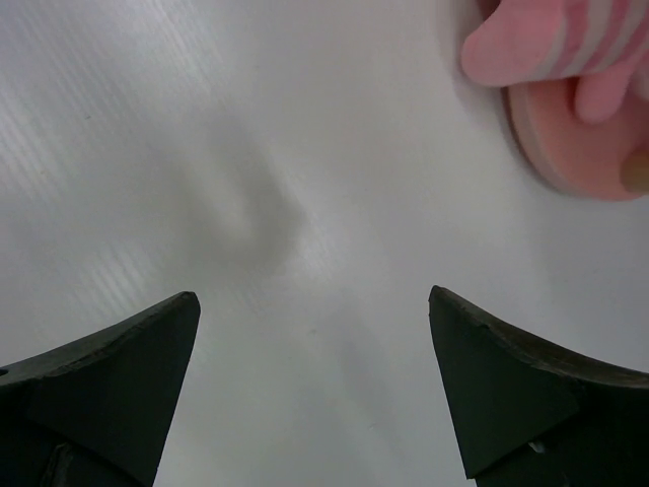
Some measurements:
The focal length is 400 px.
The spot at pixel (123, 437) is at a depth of 9.4 cm.
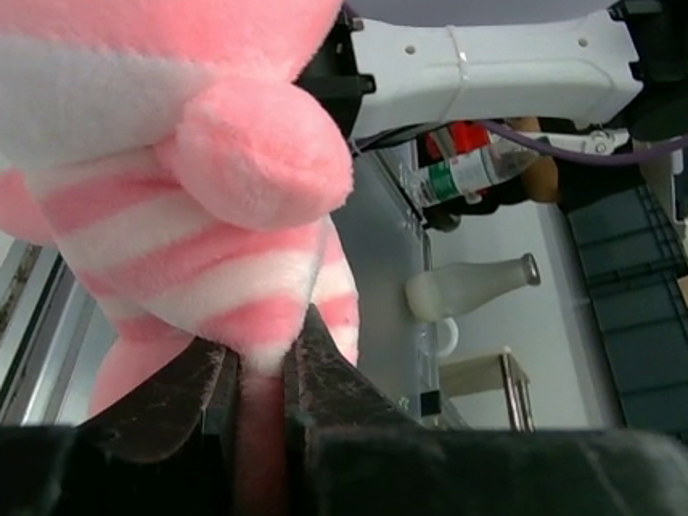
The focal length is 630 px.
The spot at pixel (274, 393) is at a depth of 10.6 cm.
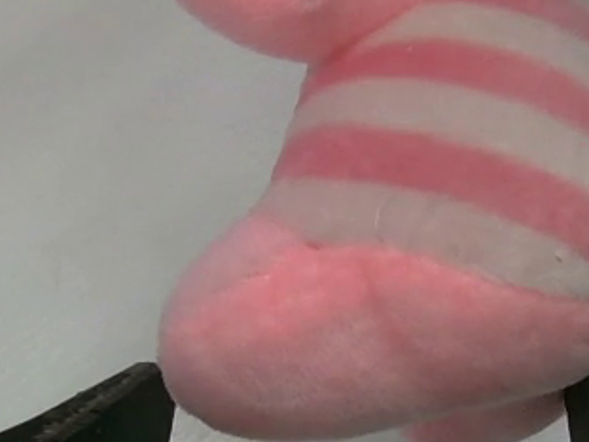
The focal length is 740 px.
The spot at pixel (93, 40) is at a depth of 34.2 cm.
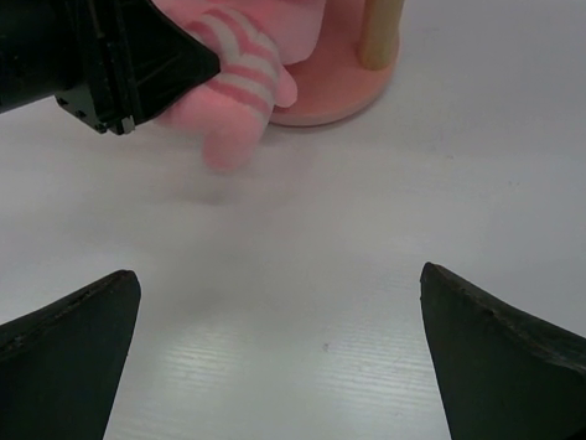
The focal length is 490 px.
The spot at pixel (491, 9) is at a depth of 49.8 cm.
